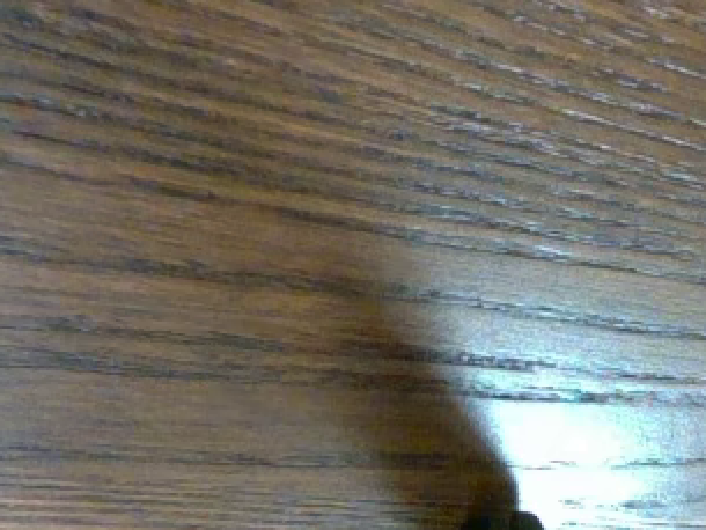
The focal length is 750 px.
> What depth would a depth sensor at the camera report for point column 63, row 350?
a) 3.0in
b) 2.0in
a
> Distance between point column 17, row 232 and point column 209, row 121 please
0.7in
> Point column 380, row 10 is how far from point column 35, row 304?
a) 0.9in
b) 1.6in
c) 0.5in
b
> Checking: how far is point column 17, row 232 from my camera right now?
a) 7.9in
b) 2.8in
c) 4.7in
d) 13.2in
b
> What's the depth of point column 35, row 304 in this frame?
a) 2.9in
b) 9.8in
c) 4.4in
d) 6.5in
a
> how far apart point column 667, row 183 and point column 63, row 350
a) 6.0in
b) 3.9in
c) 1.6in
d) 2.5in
d
